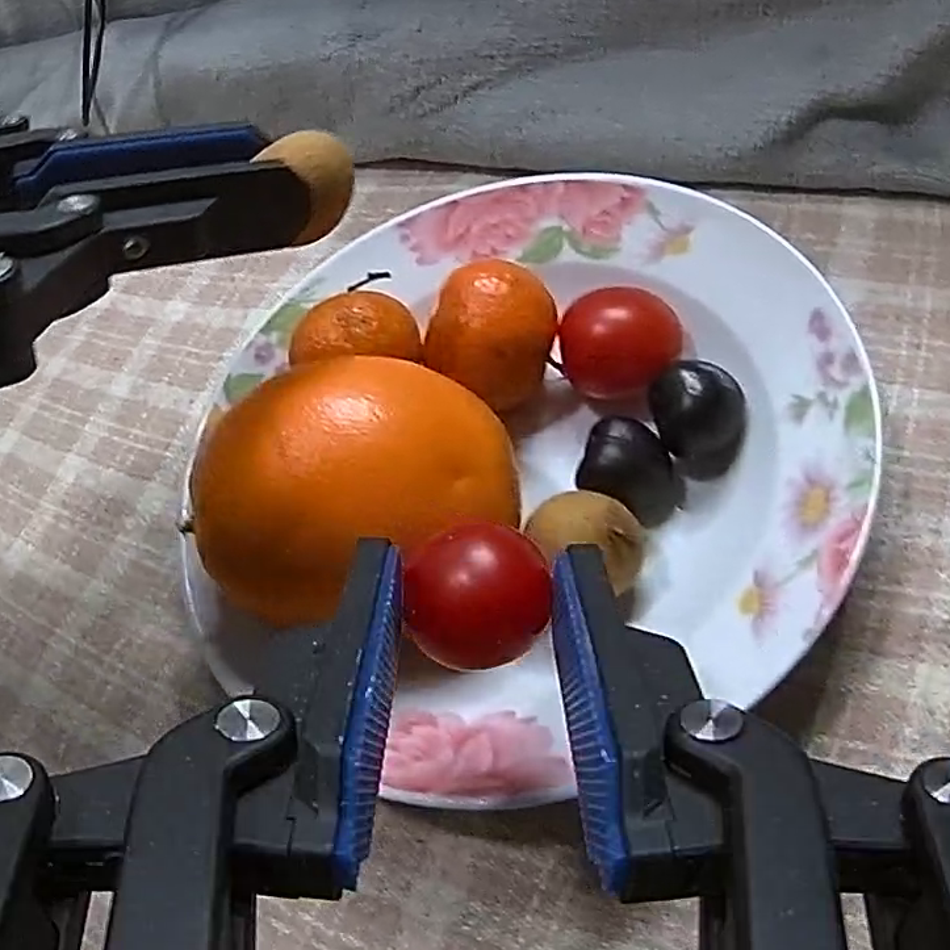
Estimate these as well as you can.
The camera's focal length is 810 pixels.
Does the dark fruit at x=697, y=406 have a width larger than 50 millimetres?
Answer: Nope.
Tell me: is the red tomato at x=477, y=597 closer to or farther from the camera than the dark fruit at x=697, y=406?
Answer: Closer.
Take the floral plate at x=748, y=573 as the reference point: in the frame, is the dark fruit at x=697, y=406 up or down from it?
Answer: Up.
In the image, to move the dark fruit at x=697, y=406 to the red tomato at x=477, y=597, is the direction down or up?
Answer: Down.
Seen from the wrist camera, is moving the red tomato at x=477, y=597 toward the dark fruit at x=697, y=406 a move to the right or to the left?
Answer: Right.
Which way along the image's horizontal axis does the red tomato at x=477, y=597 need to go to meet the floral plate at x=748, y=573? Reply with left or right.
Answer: Right.
